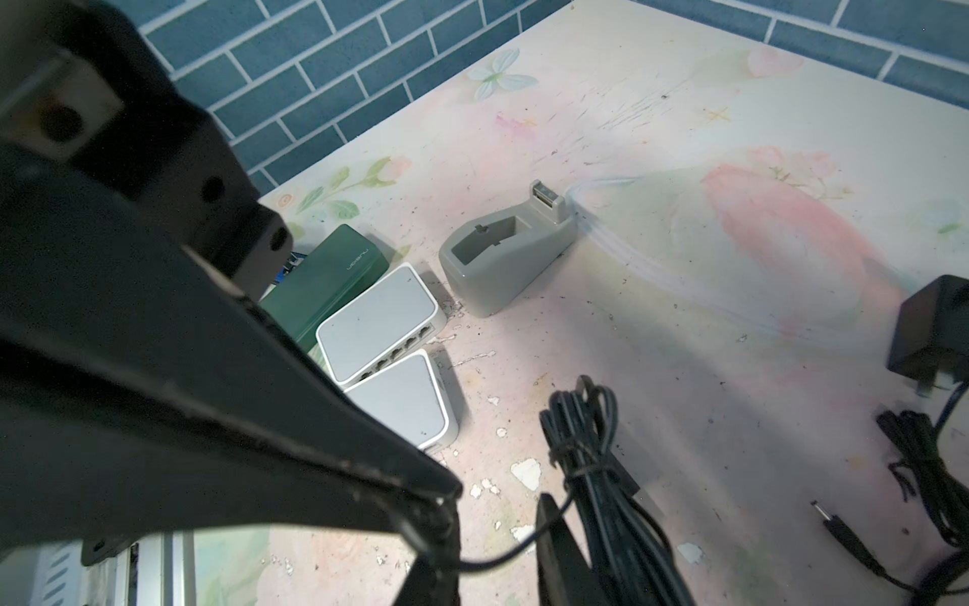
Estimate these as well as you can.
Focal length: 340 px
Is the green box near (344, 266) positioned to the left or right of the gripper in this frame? left
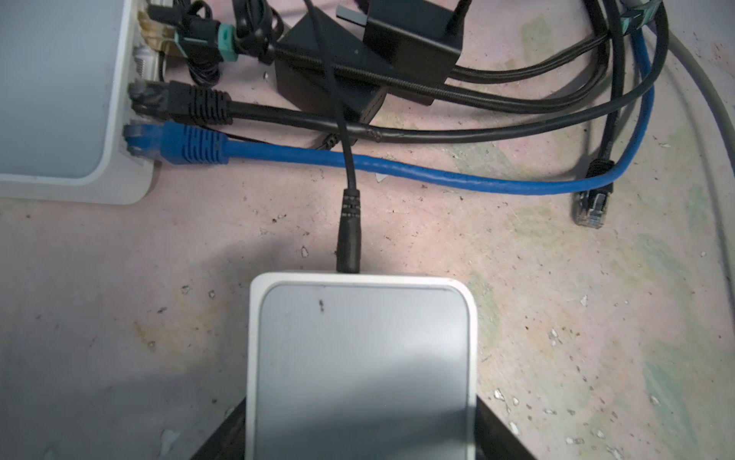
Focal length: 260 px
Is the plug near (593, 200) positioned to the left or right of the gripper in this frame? right
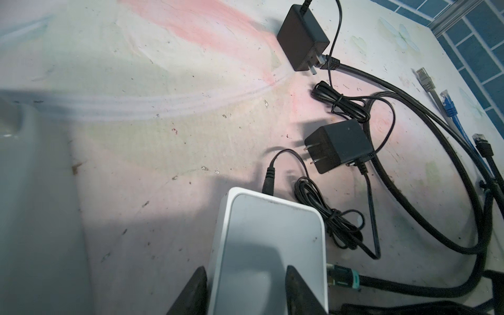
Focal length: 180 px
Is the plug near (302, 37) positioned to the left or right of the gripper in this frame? right
